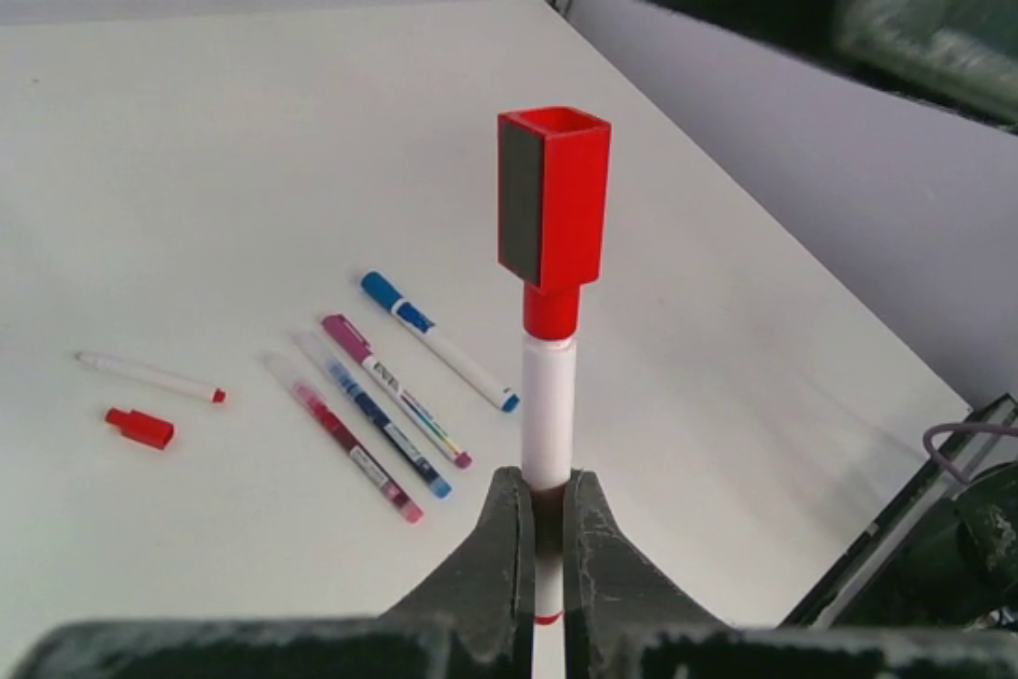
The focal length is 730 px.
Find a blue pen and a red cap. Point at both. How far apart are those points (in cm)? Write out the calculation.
Blue pen: pixel (310, 342), depth ≈ 48.4 cm
Red cap: pixel (148, 429), depth ≈ 40.1 cm
Offset in the image plane ≈ 8.4 cm
Depth offset = 48.4 - 40.1 = 8.3 cm
Distance = √(offset in the image plane² + depth offset²) = √(8.4² + 8.3²) = 11.8 cm
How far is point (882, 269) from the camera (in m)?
0.783
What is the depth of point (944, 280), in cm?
74.5
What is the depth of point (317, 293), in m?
0.509
